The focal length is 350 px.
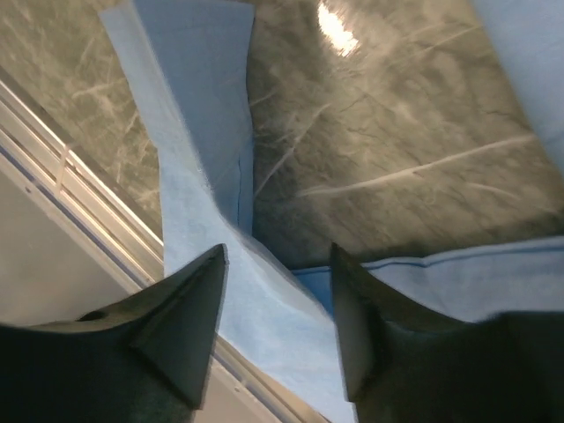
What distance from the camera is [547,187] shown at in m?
0.124

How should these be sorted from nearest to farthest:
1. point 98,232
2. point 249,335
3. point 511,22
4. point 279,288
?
point 511,22 < point 279,288 < point 249,335 < point 98,232

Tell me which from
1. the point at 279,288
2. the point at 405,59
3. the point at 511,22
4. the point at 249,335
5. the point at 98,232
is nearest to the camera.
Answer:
the point at 511,22

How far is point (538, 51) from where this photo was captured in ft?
0.334

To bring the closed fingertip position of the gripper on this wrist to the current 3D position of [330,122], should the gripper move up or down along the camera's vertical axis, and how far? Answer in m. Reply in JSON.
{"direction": "up", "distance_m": 0.056}

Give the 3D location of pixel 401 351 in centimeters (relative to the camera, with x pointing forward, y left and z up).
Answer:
(5.1, -1.6, -2.1)

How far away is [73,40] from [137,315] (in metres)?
0.183

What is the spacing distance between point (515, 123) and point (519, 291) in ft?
0.234

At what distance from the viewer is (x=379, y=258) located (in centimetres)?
17.2

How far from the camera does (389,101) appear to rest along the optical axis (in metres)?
0.133

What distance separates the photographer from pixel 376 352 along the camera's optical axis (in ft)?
0.211

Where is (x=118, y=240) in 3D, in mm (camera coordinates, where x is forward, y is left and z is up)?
(270, 134, -24)

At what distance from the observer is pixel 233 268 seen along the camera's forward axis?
0.633ft

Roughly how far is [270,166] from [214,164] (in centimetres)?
4.0

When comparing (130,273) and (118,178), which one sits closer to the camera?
(118,178)

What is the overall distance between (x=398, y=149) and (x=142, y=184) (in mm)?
163

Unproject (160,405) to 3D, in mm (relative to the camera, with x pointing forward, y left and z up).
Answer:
(76, 28, -43)

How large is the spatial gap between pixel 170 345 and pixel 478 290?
0.133 m

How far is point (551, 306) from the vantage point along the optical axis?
13.9 cm

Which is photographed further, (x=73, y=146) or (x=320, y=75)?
(x=73, y=146)

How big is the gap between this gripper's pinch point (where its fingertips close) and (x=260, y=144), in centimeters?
5.4

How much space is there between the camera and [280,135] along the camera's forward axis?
16.1 centimetres

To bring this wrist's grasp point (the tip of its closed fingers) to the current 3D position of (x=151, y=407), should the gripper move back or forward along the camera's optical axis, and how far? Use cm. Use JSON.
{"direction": "back", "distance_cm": 7.6}

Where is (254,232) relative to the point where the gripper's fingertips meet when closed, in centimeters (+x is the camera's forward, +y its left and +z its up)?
(5.1, 1.5, 0.6)

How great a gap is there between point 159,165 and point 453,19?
0.501 ft

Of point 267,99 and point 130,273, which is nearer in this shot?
point 267,99

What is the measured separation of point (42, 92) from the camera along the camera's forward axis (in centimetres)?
22.1
